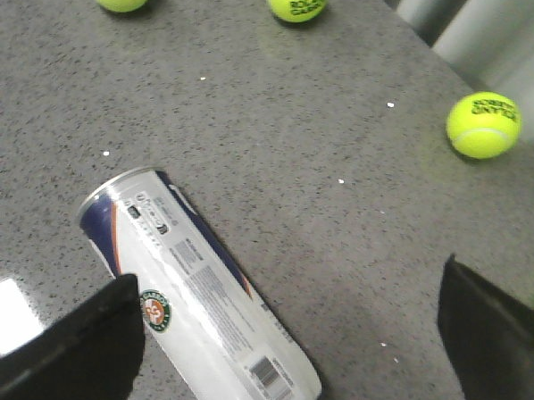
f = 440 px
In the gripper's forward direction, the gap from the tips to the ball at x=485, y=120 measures 32cm.
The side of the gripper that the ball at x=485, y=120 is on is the right.
